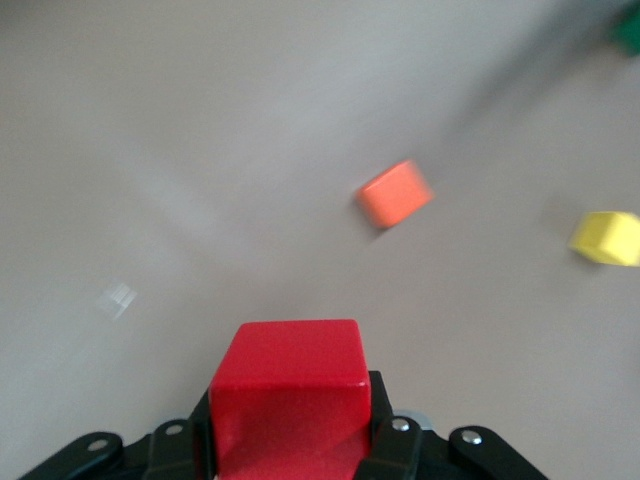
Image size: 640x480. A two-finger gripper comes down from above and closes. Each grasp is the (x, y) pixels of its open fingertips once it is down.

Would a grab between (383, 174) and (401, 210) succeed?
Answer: No

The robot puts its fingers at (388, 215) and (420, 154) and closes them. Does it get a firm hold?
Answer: No

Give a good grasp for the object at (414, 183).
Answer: [[375, 160], [410, 223]]

